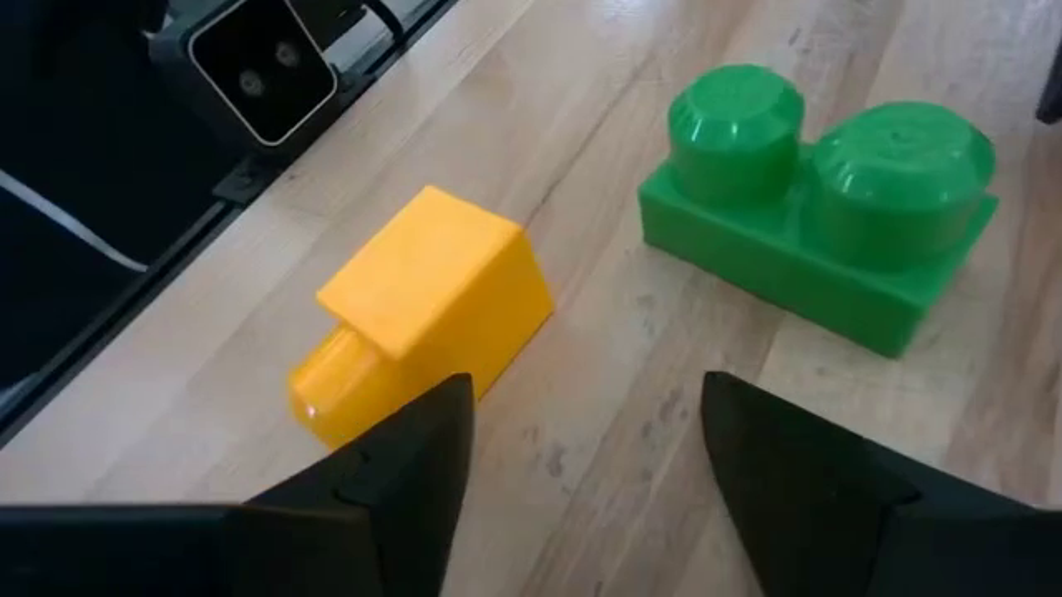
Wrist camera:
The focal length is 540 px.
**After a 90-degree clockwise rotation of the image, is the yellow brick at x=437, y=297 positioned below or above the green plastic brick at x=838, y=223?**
above

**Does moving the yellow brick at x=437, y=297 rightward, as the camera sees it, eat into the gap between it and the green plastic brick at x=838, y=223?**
yes

